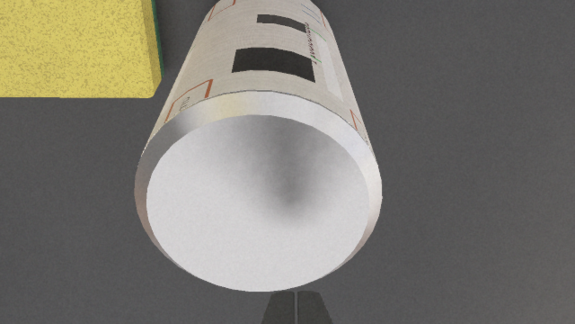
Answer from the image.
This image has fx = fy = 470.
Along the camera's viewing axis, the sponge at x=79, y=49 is 197 millimeters out.
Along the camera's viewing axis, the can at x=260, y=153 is 114 millimeters out.
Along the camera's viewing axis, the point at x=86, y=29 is 193 millimeters out.
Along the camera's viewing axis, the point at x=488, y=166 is 264 millimeters out.
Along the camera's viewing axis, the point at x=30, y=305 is 316 millimeters out.
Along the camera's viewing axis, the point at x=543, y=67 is 234 millimeters out.
